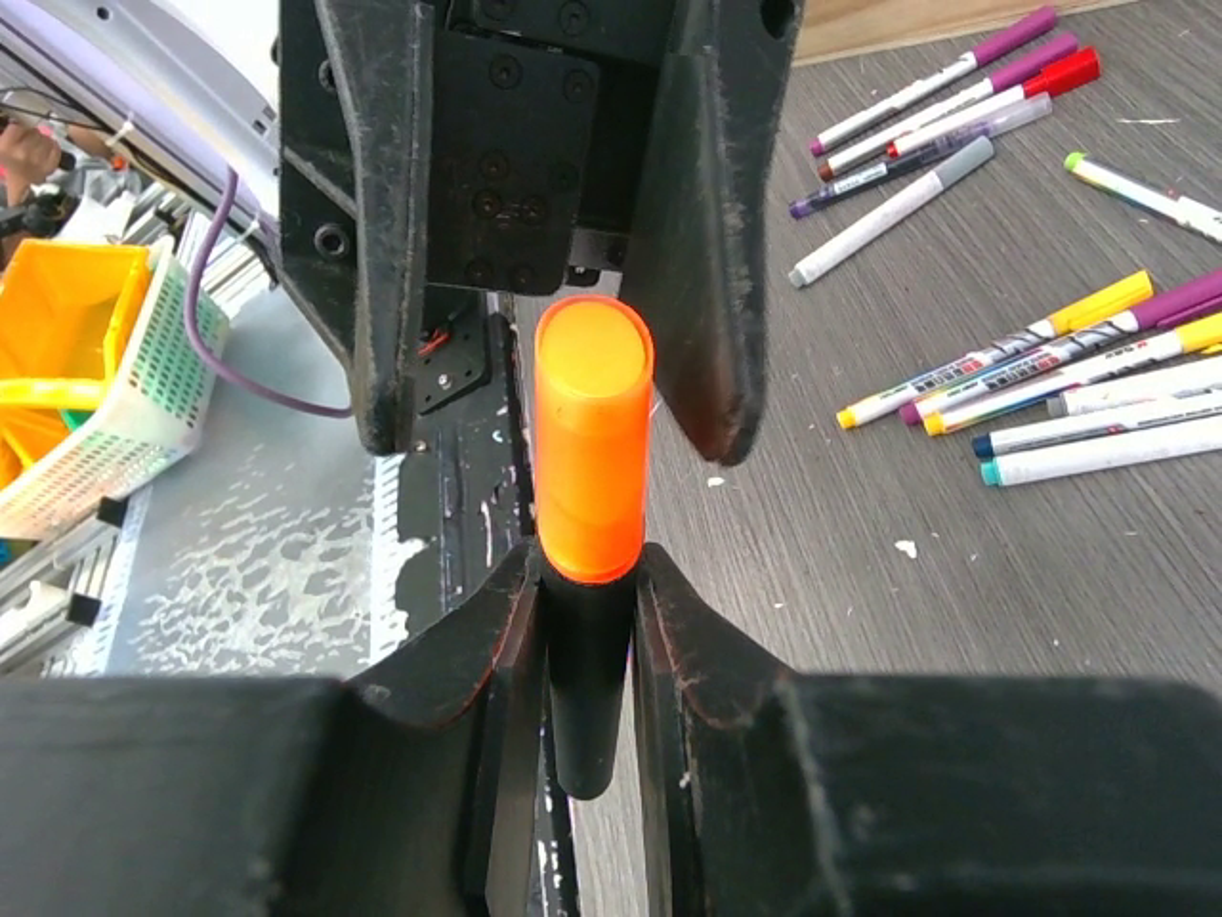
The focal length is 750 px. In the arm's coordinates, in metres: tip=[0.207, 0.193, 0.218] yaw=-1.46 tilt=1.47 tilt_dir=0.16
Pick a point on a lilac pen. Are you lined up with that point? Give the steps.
Lilac pen: pixel (850, 125)
Spot straight below the gripper: (589, 556)
Error right in the picture ≈ 0.071 m
Error up in the picture ≈ 0.356 m
Picture right, in the arm's axes = (cos(yaw), sin(yaw)) = (cos(-1.46), sin(-1.46)) = (0.111, -0.994)
Picture up, in the arm's axes = (-sin(yaw), cos(yaw)) = (0.994, 0.111)
Move = error right × picture right + error up × picture up = 0.071 × (0.111, -0.994) + 0.356 × (0.994, 0.111) = (0.362, -0.031) m
New position = tip + move = (0.207, 0.193) + (0.362, -0.031) = (0.569, 0.162) m
Distance to move = √(0.362² + (-0.031)²) = 0.363 m
Lined up (within 0.02 m)? 0.363 ≥ 0.02, so no
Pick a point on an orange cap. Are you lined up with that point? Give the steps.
Orange cap: pixel (592, 342)
Spot straight below the gripper: (589, 556)
Error right in the picture ≈ 0.033 m
Error up in the picture ≈ -0.003 m
Picture right, in the arm's axes = (cos(yaw), sin(yaw)) = (cos(-1.46), sin(-1.46)) = (0.111, -0.994)
Picture up, in the arm's axes = (-sin(yaw), cos(yaw)) = (0.994, 0.111)
Move = error right × picture right + error up × picture up = 0.033 × (0.111, -0.994) + (-0.003) × (0.994, 0.111) = (0.001, -0.033) m
New position = tip + move = (0.207, 0.193) + (0.001, -0.033) = (0.208, 0.160) m
Distance to move = √(0.001² + (-0.033)²) = 0.033 m
Lined up (within 0.02 m)? 0.033 ≥ 0.02, so no
